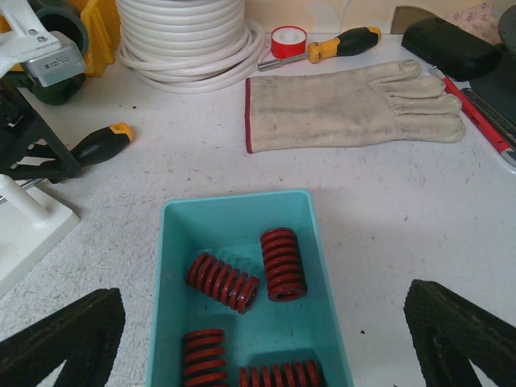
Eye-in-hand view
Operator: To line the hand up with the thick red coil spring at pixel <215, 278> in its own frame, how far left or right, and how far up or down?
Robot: 0.03 m to the left; 0.09 m down
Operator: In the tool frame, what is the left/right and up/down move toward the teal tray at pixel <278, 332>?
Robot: 0.01 m to the right; 0.13 m down
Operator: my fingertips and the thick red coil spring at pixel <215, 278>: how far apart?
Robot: 0.15 m
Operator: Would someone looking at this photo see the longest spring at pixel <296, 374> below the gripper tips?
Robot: yes
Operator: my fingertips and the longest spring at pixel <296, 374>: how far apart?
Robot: 0.15 m
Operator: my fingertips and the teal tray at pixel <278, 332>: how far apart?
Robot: 0.16 m
